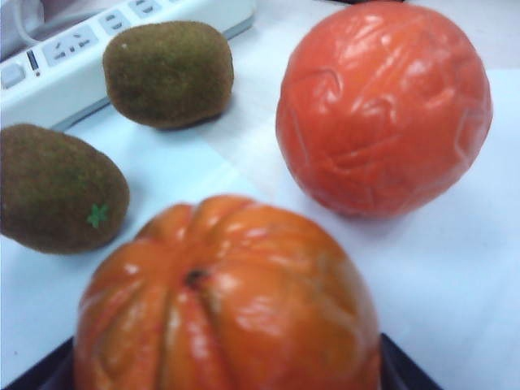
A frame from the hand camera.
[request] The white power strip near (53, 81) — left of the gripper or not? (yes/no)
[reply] yes
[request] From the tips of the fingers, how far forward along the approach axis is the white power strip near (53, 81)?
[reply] about 6.3 inches
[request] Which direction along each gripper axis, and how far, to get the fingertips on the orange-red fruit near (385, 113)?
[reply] 1.7 inches right; 1.8 inches up; 1.6 inches forward
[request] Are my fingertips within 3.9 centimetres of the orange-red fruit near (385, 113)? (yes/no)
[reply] no
